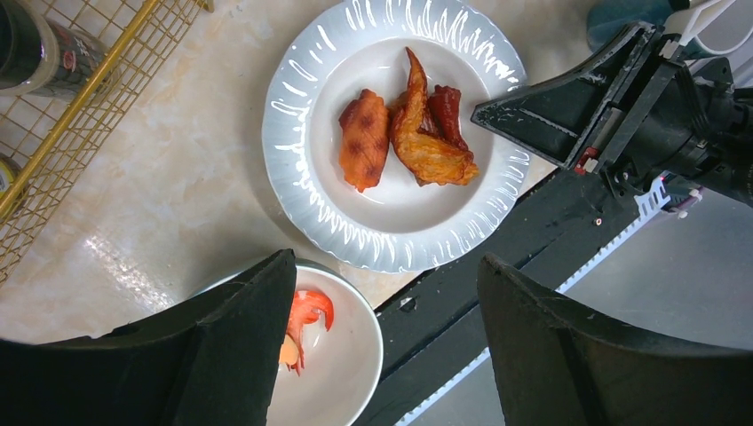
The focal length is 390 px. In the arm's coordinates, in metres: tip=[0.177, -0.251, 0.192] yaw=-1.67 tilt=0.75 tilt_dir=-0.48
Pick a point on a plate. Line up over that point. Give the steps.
Plate: at (399, 228)
Spot straight below the gripper: (318, 204)
Offset right in the image ~ 0.066 m
Offset up in the image ~ -0.023 m
Image right, in the arm's axes = (cos(yaw), sin(yaw)) = (cos(-1.67), sin(-1.67)) = (-0.099, -0.995)
Image up, in the arm's axes = (-sin(yaw), cos(yaw)) = (0.995, -0.099)
Move = offset right * image right + offset up * image up = 0.066 * (-0.099, -0.995) + (-0.023) * (0.995, -0.099) = (-0.029, -0.063) m
Target = tip + move = (0.177, -0.251) + (-0.029, -0.063) = (0.148, -0.314) m
Length of the move = sqrt((-0.029)**2 + (-0.063)**2) = 0.069 m
Lined up before moving (within 0.02 m)? 0.069 >= 0.02, so no
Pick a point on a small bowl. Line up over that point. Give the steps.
Small bowl: at (320, 398)
Spot straight below the gripper: (318, 204)
Offset right in the image ~ -0.004 m
Offset up in the image ~ -0.159 m
Image right, in the arm's axes = (cos(yaw), sin(yaw)) = (cos(-1.67), sin(-1.67)) = (-0.099, -0.995)
Image up, in the arm's axes = (-sin(yaw), cos(yaw)) = (0.995, -0.099)
Move = offset right * image right + offset up * image up = -0.004 * (-0.099, -0.995) + (-0.159) * (0.995, -0.099) = (-0.158, 0.020) m
Target = tip + move = (0.177, -0.251) + (-0.158, 0.020) = (0.019, -0.231) m
Length of the move = sqrt((-0.158)**2 + 0.020**2) = 0.159 m
Lined up before moving (within 0.02 m)? 0.159 >= 0.02, so no
